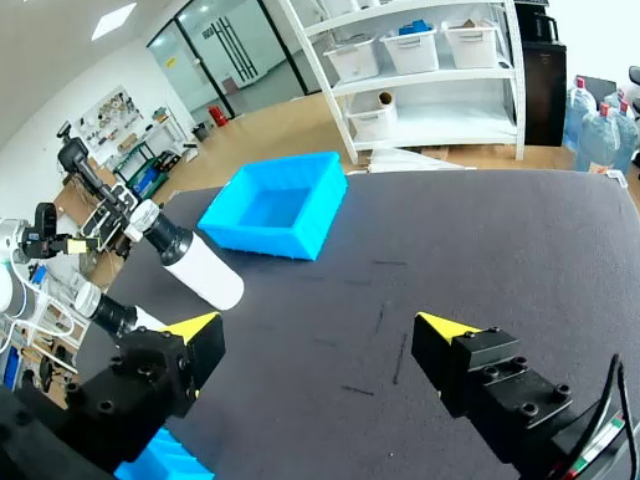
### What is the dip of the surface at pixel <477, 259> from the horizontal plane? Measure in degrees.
around 0°

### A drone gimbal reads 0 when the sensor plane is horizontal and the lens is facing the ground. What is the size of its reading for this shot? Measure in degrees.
around 46°

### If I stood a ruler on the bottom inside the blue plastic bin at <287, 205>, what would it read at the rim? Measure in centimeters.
around 6.7 cm

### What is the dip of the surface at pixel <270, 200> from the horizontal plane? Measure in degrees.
around 4°

